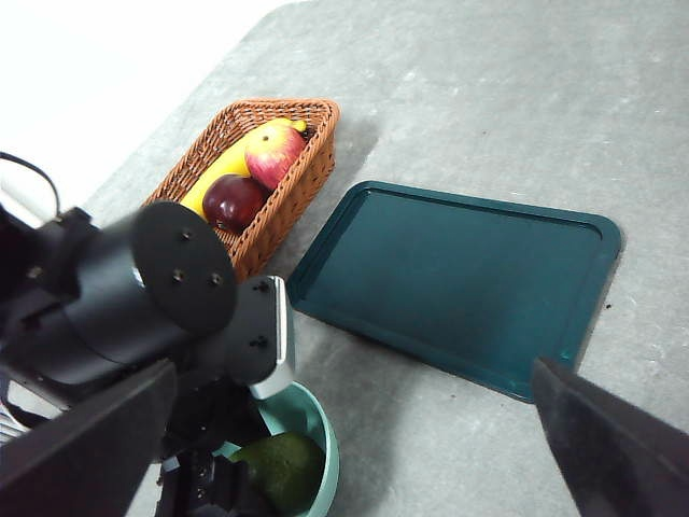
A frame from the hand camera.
How much farther away does point (553,79) sit than point (539,295)? 14.5 cm
Distance between point (391,410) and point (553,79) please 38.6 cm
How far away does point (451,195) sit from the point where this was shot? 46.7 cm
Is point (251,470) in front of point (643,61), as seen from the camera? Reply YES or NO. YES
Estimate the camera's range to point (250,209). 51.6 cm
Checking: how far is point (251,470) from point (451,195)? 29.6 cm
What distance separates point (391,410) from the camera? 36.9 cm
